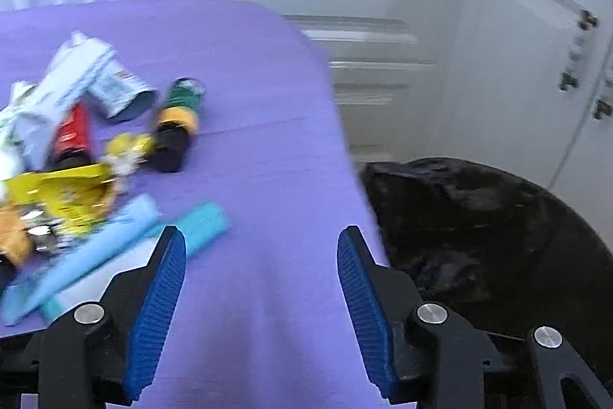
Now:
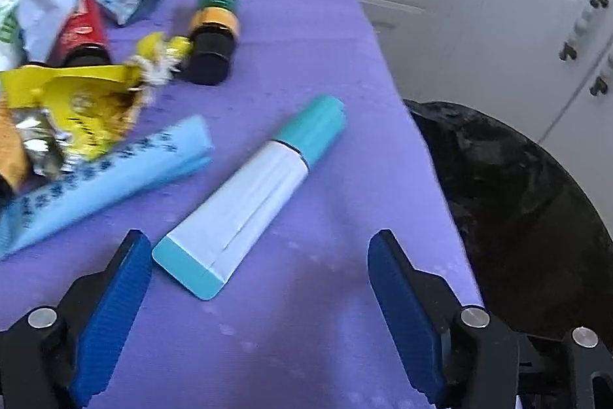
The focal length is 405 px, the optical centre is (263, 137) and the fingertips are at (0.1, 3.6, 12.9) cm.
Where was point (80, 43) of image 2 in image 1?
[66, 147]
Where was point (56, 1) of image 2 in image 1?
[47, 116]
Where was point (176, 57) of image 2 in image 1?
[140, 153]
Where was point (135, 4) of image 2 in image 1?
[124, 103]
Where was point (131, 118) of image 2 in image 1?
[106, 203]
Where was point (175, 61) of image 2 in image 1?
[139, 155]
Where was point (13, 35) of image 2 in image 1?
[18, 142]
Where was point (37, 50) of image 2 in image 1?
[35, 154]
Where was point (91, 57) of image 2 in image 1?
[75, 158]
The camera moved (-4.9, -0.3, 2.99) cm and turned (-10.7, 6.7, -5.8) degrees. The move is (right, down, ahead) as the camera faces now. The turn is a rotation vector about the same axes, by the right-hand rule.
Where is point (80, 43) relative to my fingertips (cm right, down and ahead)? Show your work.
In image 1: (66, 147)
Lens distortion: large, but it has little effect on this depth
Corrected for the turn = (66, 147) rotated by (10.7, -6.7, 5.8) degrees = (3, 44)
Parallax in x = 3 - 80 = -77 px
Pixels from centre = 3 - 263 = -260 px
Depth = (focal length * move right - pixels from centre * move ahead) / parallax = (405 * (-4.9) - (-260) * 2.99) / (-77) = (-1984.5 - (-777.4)) / (-77) = -1207.1 / (-77) = 15.7 cm
Right of the camera ≈ -7.8 cm
Down from the camera ≈ -4.0 cm
Offset = (right, down, depth) - fingertips = (-7.8, -4.0, 15.7) - (0.1, 3.6, 12.9) = (-7.9, -7.6, 2.8) cm
Is that point where the fingertips would close? no
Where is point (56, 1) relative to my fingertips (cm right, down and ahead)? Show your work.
In image 1: (47, 116)
Lens distortion: large, but it has little effect on this depth
Corrected for the turn = (47, 116) rotated by (10.7, -6.7, 5.8) degrees = (-19, 7)
Parallax in x = -19 - 56 = -75 px
Pixels from centre = -19 - 263 = -282 px
Depth = (focal length * move right - pixels from centre * move ahead) / parallax = (405 * (-4.9) - (-282) * 2.99) / (-75) = (-1984.5 - (-843.18)) / (-75) = -1141.32 / (-75) = 15.2 cm
Right of the camera ≈ -9.0 cm
Down from the camera ≈ -5.9 cm
Offset = (right, down, depth) - fingertips = (-9.0, -5.9, 15.2) - (0.1, 3.6, 12.9) = (-9.1, -9.5, 2.3) cm
Is that point where the fingertips would close? no
